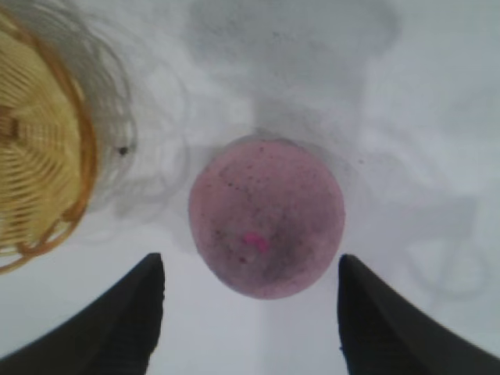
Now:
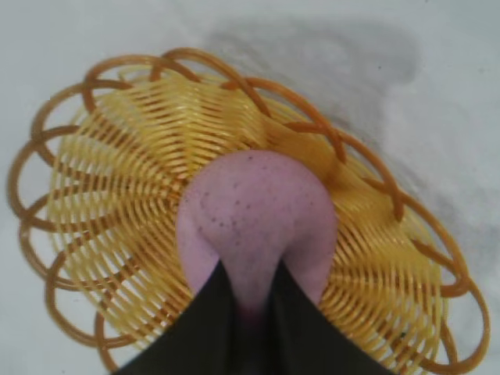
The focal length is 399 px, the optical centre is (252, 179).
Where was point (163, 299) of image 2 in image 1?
out of view
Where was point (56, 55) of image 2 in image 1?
out of view
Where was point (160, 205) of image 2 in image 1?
out of view
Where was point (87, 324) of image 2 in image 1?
out of view
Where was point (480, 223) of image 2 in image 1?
[134, 18]
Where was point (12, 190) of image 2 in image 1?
out of view
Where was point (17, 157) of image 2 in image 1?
out of view
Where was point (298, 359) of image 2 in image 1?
on the gripper
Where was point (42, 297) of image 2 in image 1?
out of view
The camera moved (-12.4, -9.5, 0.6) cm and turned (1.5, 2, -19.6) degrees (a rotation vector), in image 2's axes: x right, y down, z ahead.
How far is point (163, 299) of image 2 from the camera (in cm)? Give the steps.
In image 1: out of view, so can't triangulate
Depth by eye ≈ 17.0 cm
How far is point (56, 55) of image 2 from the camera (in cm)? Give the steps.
In image 1: out of view, so can't triangulate
Depth by eye ≈ 17.2 cm
